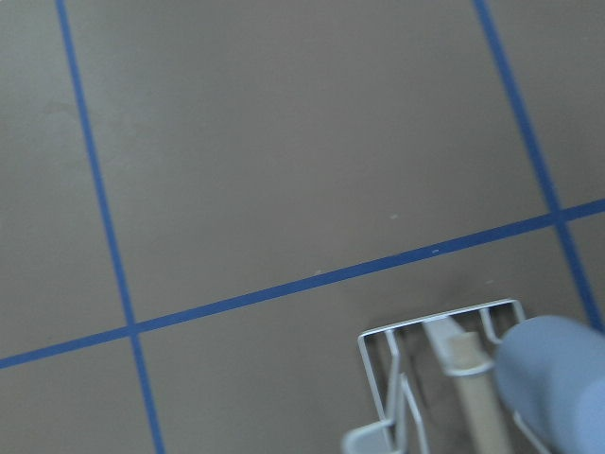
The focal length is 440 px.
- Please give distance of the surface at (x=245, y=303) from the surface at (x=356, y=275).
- 108 mm.
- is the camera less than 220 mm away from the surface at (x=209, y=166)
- No.
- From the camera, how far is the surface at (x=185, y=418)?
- 420 mm.
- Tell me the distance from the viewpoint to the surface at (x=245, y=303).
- 413 mm.
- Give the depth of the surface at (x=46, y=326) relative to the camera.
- 459 mm.
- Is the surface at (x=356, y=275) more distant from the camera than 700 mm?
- No.
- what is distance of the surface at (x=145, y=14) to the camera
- 454 mm.
